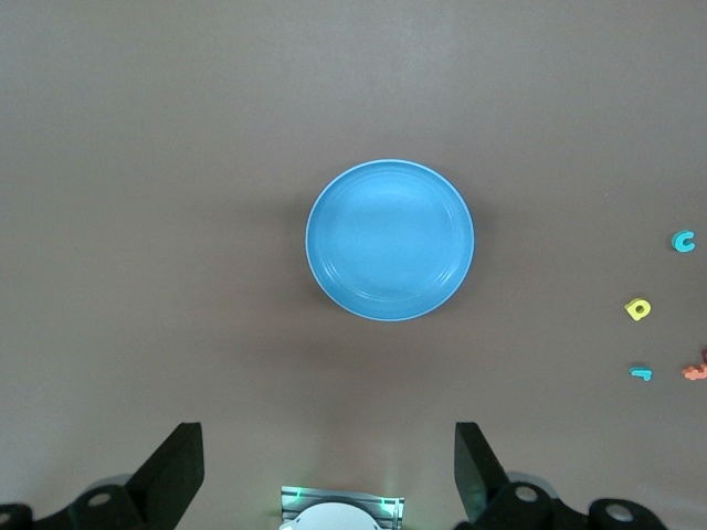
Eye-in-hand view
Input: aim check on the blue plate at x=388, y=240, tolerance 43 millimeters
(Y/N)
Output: N
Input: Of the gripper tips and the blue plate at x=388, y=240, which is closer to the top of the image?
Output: the blue plate at x=388, y=240
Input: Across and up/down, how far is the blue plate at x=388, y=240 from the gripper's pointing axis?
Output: right by 48 millimeters and up by 67 millimeters
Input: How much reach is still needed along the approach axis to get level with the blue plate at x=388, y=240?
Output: 365 millimeters
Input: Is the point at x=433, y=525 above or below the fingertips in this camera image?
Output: below
